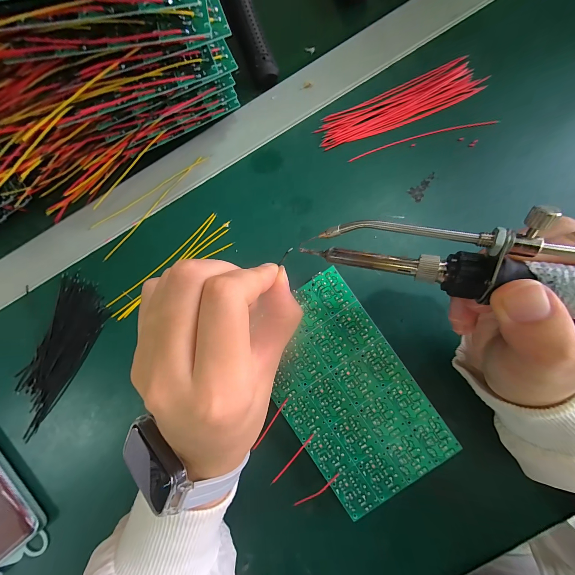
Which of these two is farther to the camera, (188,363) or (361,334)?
(361,334)

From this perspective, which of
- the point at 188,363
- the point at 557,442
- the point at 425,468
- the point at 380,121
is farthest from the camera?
the point at 380,121

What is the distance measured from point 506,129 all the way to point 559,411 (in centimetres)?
22.0

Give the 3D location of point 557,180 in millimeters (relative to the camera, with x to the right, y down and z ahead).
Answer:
(227, -90, 212)

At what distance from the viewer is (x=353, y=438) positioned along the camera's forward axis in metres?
0.200

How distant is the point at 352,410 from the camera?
201 mm

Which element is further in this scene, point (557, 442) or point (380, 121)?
point (380, 121)

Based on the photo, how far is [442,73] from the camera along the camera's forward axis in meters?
0.218

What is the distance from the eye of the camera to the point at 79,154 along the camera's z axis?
0.637 feet

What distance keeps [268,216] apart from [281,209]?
1.3 centimetres

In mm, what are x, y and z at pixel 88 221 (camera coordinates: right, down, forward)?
(-183, -60, 232)

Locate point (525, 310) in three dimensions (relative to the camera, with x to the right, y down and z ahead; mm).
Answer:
(86, 8, 91)

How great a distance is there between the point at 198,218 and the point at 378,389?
8.31 inches

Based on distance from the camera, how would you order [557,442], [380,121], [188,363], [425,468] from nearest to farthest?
[188,363]
[557,442]
[425,468]
[380,121]

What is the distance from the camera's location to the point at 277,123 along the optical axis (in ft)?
0.738

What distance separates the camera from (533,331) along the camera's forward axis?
90 millimetres

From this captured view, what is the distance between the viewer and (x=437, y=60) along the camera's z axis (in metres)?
0.221

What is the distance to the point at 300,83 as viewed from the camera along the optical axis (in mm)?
225

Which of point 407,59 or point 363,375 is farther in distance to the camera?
point 407,59

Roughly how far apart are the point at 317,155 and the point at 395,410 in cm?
22.3

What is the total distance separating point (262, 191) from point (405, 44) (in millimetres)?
183

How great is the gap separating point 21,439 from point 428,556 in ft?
1.220

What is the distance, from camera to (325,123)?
222 mm
